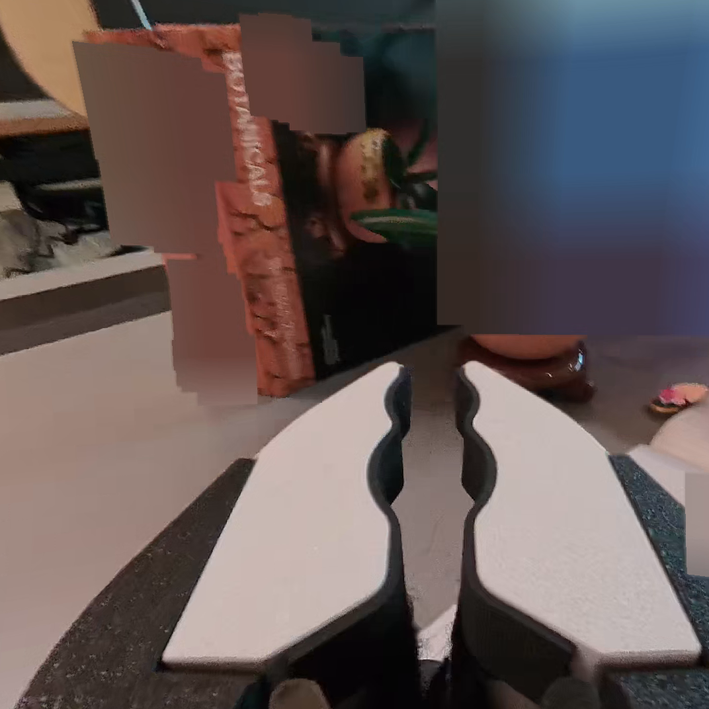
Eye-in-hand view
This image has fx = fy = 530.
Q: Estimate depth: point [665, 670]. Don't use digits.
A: Fifty-four millimetres.
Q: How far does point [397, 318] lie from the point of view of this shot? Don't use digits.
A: Three hundred seventy-two millimetres.
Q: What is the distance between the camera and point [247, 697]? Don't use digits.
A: Sixty millimetres.
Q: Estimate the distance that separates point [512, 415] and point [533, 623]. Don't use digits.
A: Forty-six millimetres.
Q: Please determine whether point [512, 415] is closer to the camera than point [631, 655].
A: No.
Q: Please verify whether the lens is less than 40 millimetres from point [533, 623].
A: No.
